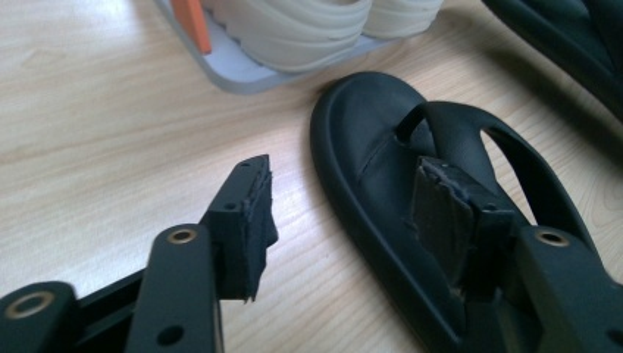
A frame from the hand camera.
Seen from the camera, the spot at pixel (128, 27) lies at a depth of 21 cm.
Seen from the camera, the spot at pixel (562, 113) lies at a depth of 32 cm.
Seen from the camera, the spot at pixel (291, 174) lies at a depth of 20 cm.
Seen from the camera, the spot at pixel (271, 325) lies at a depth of 15 cm.
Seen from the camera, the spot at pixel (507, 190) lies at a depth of 24 cm.
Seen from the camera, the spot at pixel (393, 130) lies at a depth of 22 cm.
